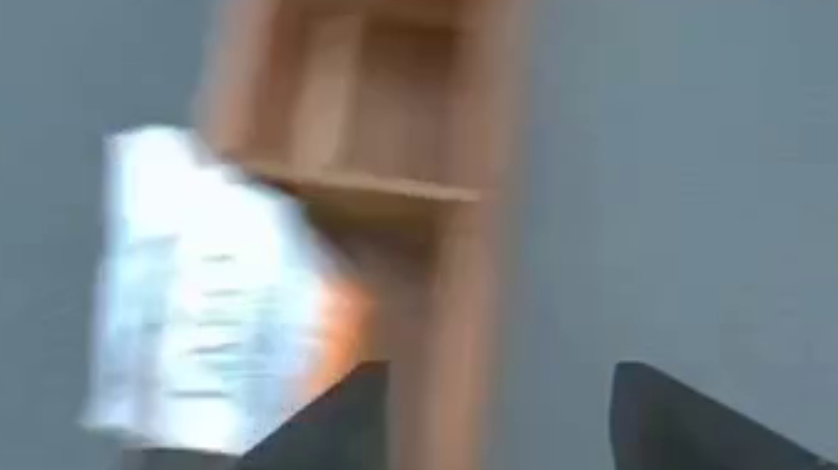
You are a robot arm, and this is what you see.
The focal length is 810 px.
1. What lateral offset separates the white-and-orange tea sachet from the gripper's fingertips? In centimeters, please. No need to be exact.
7 centimetres left to line up with the white-and-orange tea sachet.
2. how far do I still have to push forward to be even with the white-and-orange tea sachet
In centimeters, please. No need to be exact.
Roughly 8 centimetres.
